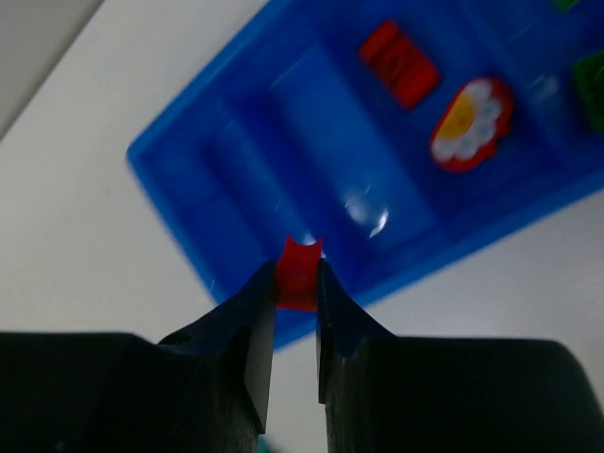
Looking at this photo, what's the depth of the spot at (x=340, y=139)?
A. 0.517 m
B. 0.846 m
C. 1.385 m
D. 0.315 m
D
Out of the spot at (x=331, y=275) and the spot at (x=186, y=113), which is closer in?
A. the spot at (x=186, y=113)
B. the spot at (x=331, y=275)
B
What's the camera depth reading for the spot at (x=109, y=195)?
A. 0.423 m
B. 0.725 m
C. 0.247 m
A
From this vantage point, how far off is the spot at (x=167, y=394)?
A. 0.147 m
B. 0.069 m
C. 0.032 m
C
